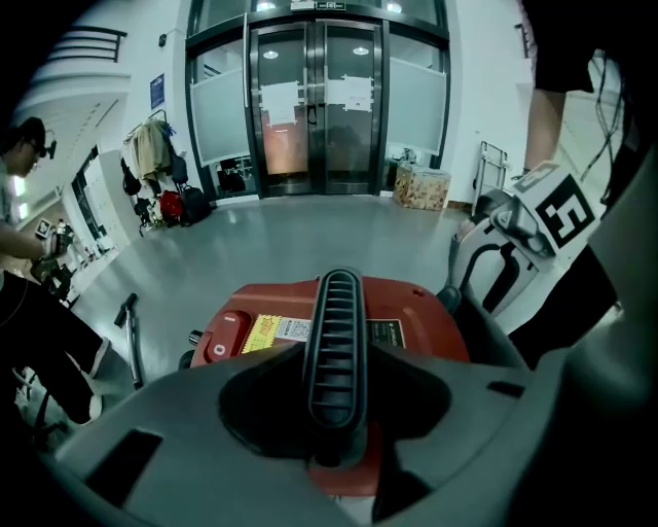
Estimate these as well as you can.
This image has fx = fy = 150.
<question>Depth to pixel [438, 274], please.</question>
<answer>832 mm</answer>
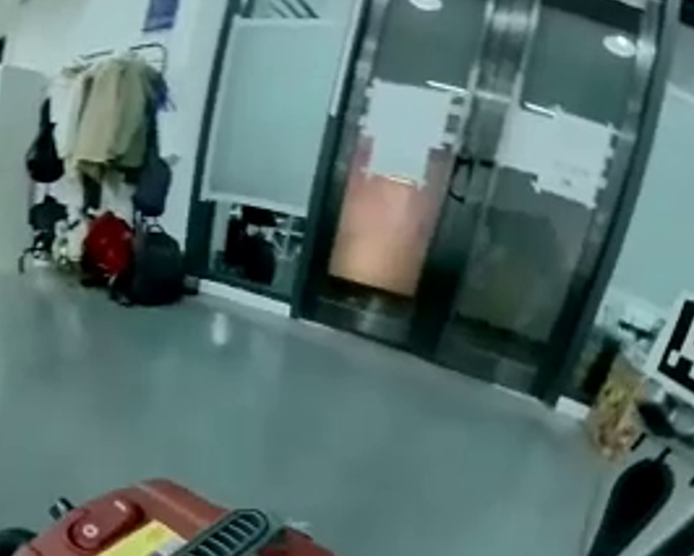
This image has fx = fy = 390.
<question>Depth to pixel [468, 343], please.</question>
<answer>2281 mm</answer>
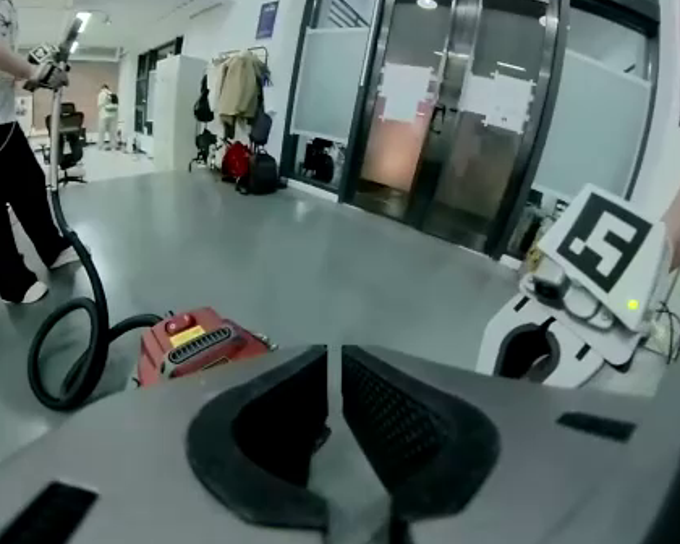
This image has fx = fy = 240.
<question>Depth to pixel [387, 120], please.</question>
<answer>2035 mm</answer>
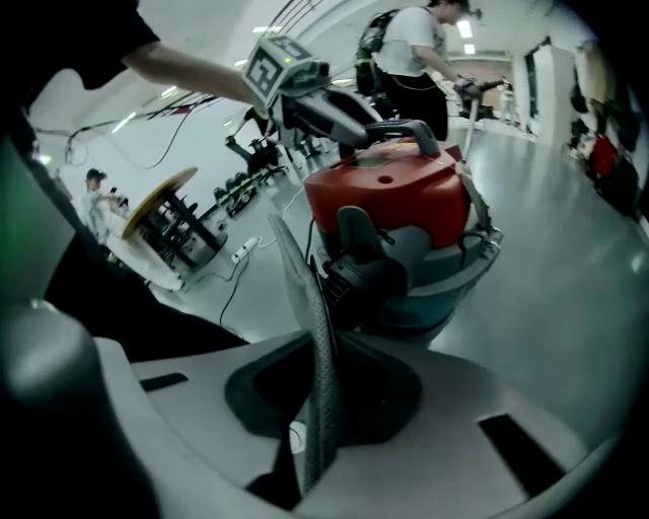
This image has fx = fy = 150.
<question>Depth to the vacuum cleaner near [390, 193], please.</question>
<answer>117 mm</answer>
